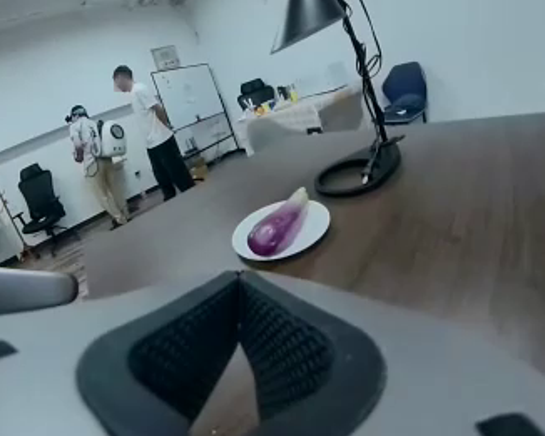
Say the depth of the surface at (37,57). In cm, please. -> Approximately 221.6 centimetres.
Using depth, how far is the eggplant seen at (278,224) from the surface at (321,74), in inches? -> Around 86.6 inches.
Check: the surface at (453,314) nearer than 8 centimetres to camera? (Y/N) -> N
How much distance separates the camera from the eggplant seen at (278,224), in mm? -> Depth: 345 millimetres.
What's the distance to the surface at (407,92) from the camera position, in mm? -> Somewhere near 1900 millimetres.
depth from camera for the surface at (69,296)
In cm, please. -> Estimated at 14.4 centimetres.
